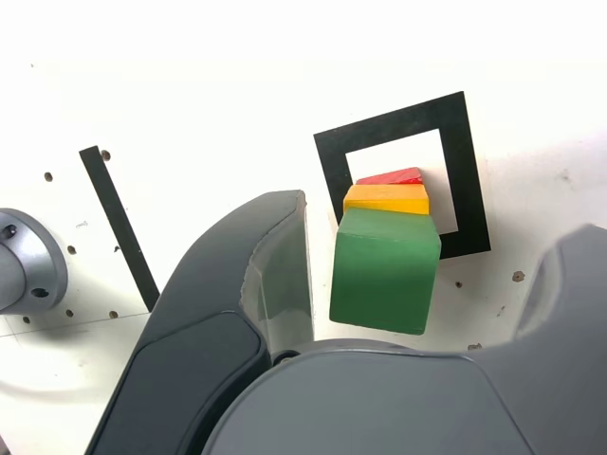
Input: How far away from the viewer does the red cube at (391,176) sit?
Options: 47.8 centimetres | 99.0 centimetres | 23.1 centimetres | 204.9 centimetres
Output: 23.1 centimetres
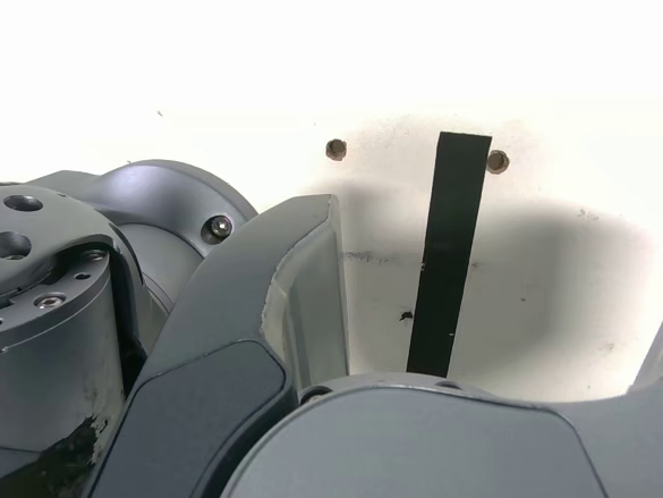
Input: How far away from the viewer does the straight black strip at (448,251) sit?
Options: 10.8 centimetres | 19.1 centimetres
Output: 19.1 centimetres
